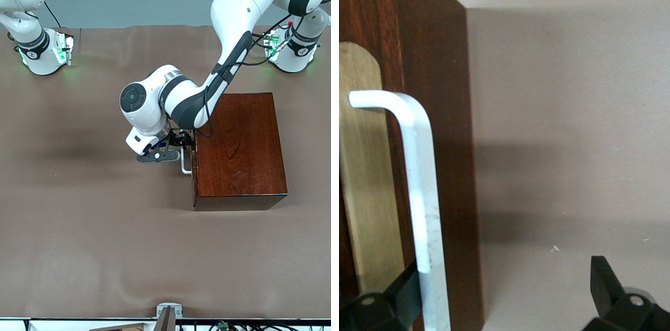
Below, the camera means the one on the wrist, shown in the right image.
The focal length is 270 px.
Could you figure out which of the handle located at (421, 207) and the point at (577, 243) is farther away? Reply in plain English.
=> The point at (577, 243), I'd say.
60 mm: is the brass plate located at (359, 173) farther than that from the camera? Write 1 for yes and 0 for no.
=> 1
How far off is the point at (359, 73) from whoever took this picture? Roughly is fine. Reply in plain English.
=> Its depth is about 141 mm.
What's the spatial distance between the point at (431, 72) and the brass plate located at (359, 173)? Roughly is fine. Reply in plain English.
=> 97 mm
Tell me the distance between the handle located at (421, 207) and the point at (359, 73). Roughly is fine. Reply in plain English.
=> approx 76 mm
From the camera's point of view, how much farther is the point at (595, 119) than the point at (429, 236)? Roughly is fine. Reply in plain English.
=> 107 mm farther.
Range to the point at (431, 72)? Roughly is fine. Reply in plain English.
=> Close to 202 mm.
